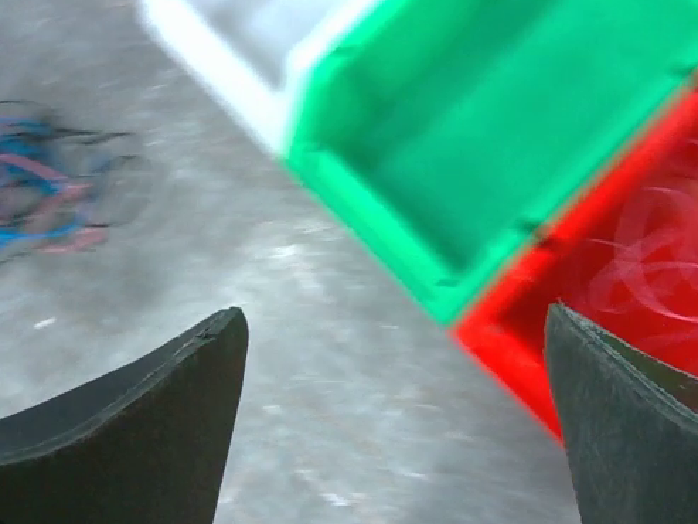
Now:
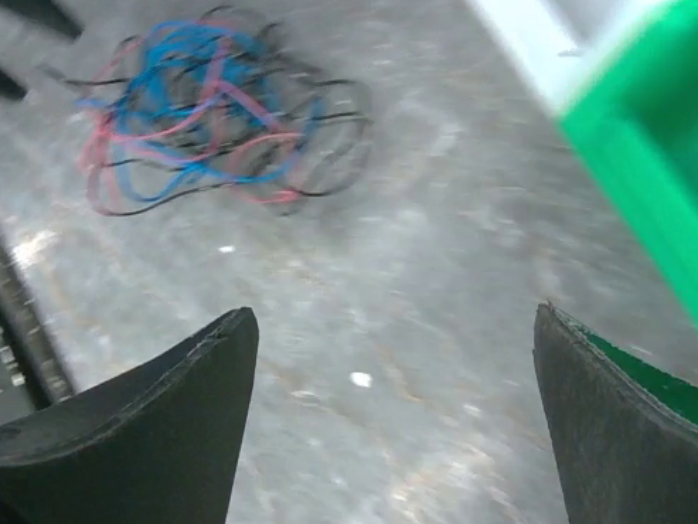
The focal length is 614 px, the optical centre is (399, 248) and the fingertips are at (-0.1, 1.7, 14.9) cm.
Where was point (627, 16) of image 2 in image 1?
[293, 80]
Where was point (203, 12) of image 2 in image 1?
out of view
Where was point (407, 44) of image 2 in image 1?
[172, 125]
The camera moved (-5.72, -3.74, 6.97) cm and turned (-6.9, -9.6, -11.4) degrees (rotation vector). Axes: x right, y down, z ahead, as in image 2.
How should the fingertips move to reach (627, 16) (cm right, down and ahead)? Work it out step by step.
Same point in image 1: (293, 80)
Lens distortion: small
Without the rotation = (293, 80) rotated by (6.9, 9.6, 11.4) degrees = (438, -8)
Disparity in x = 438 − 627 = -189 px
Pixels from centre = 438 − 399 = 39 px
Depth = (focal length × move right − pixels from centre × move ahead) / disparity = (614 × (-5.72) − 39 × 6.97) / (-189) = (-3512.08 − 271.83) / (-189) = -3783.91 / (-189) = 20.0 cm
Right of the camera = (x − centre x) × depth / focal length = (627 − 399) × 20.0 / 614 = 7.4 cm
Down from the camera = (y − centre y) × depth / focal length = (16 − 248) × 20.0 / 614 = -7.6 cm
Offset = (right, down, depth) − fingertips = (7.4, -7.6, 20.0) − (-0.1, 1.7, 14.9) = (7.5, -9.3, 5.1) cm
Between the fingers? no
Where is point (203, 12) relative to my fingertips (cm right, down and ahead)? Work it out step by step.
Same point in image 1: out of view, so can't triangulate
Estimated depth ≈ 33.2 cm
Right of the camera ≈ -10.7 cm
Down from the camera ≈ -12.9 cm
Offset = (right, down, depth) − fingertips = (-10.7, -12.9, 33.2) − (-0.1, 1.7, 14.9) = (-10.6, -14.6, 18.3) cm
Between the fingers? no
